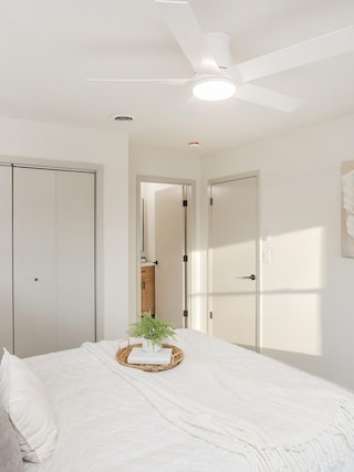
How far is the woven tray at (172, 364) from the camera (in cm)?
213.2
